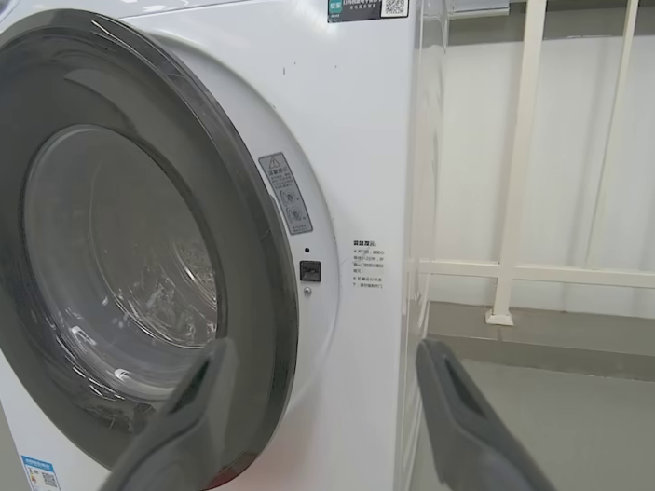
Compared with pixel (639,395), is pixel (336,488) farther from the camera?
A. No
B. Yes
A. No
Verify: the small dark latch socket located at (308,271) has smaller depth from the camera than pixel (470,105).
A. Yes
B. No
A. Yes
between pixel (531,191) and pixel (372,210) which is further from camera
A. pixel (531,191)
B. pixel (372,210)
A. pixel (531,191)
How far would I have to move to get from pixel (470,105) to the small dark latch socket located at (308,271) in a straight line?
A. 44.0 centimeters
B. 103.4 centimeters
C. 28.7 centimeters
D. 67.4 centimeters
B. 103.4 centimeters
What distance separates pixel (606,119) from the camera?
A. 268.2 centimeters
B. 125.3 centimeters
B. 125.3 centimeters
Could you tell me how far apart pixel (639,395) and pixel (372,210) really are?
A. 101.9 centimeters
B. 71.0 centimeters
A. 101.9 centimeters
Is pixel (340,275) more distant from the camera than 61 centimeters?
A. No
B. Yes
A. No
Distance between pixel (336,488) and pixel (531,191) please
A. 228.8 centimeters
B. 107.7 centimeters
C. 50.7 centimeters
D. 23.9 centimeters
B. 107.7 centimeters
